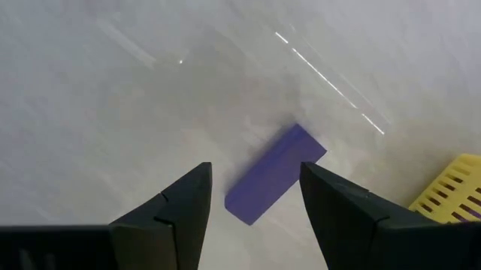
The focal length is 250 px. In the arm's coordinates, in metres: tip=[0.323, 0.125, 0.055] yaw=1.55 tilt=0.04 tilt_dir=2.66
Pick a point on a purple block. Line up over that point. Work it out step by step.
Purple block: pixel (275, 173)
Spot straight below the gripper: (253, 130)
Error right in the picture ≈ 0.015 m
Error up in the picture ≈ -0.025 m
Picture right, in the arm's axes = (cos(yaw), sin(yaw)) = (cos(1.55), sin(1.55)) = (0.021, 1.000)
Picture up, in the arm's axes = (-sin(yaw), cos(yaw)) = (-1.000, 0.021)
Move = error right · picture right + error up · picture up = 0.015 · (0.021, 1.000) + (-0.025) · (-1.000, 0.021) = (0.025, 0.014) m
New position = tip + move = (0.323, 0.125) + (0.025, 0.014) = (0.348, 0.139) m
Distance to move = √(0.025² + 0.014²) = 0.029 m
Lined up before the move (within 0.02 m)? 0.029 ≥ 0.02, so no
